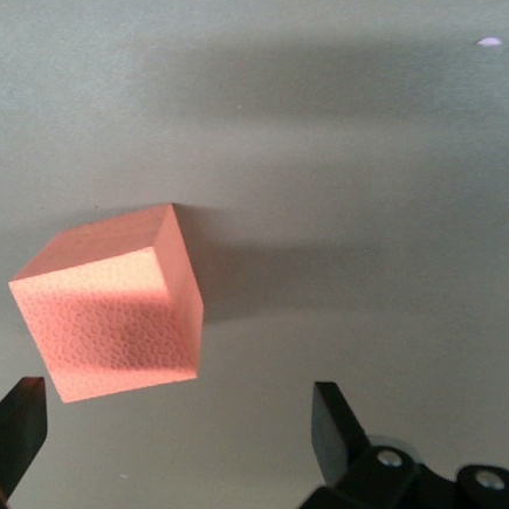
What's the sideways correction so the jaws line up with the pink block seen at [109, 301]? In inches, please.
Left: 1.1in.
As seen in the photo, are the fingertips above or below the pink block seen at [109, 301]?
Below.
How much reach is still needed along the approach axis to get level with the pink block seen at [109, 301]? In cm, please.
~1.8cm.
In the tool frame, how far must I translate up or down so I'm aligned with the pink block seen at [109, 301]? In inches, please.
Up: 1.3in.
